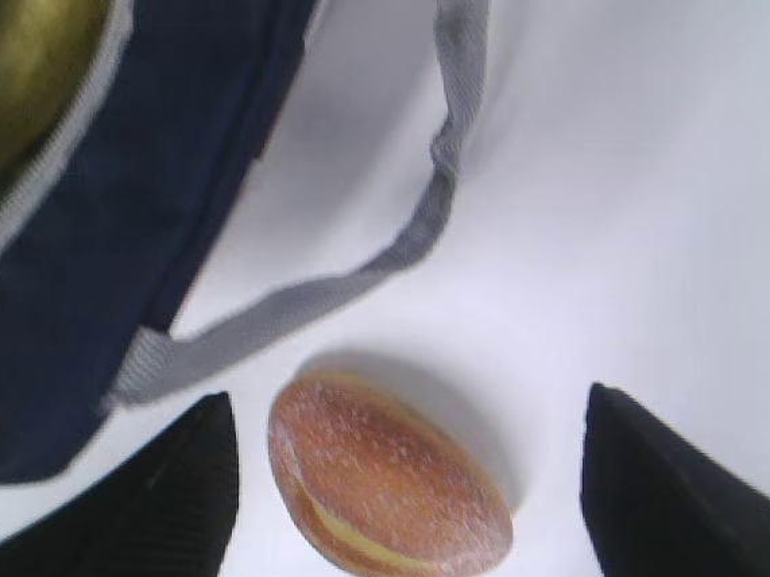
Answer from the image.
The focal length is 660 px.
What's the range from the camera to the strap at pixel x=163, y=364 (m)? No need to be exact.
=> 0.14 metres.
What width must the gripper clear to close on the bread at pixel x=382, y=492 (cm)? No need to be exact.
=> 7 centimetres wide.
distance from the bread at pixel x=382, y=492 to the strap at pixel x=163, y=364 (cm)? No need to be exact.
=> I get 13 centimetres.
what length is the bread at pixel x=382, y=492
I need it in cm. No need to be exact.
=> I'd put the bread at pixel x=382, y=492 at 11 centimetres.
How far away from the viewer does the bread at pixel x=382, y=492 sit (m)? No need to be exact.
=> The camera is 0.25 metres from the bread at pixel x=382, y=492.
